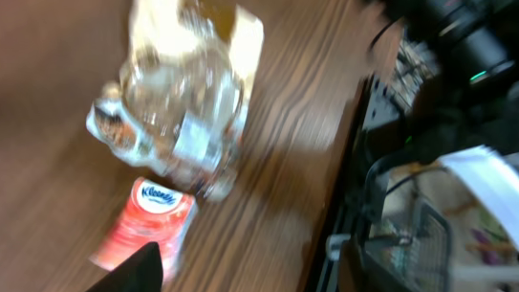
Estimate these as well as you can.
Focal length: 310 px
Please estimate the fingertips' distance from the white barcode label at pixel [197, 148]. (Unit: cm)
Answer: 19.0
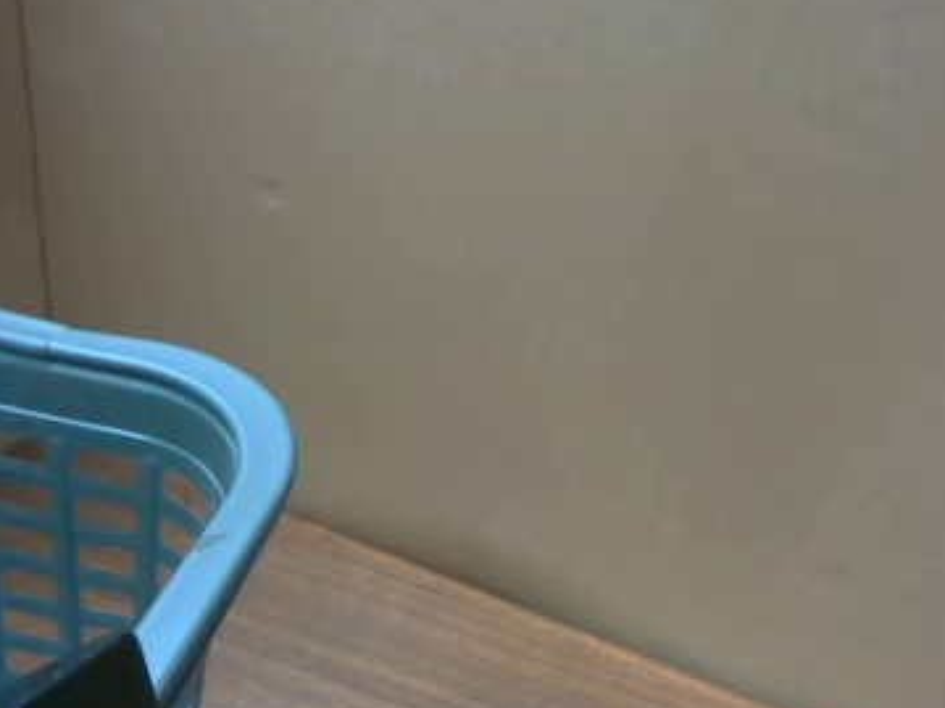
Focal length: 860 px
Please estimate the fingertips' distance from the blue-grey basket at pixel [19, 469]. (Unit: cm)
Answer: 31.8
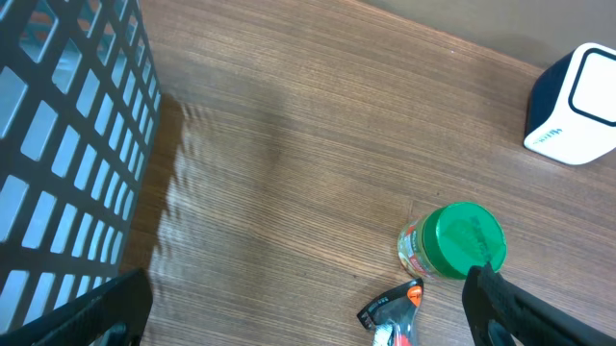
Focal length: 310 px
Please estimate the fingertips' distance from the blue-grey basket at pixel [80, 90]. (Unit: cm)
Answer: 16.4
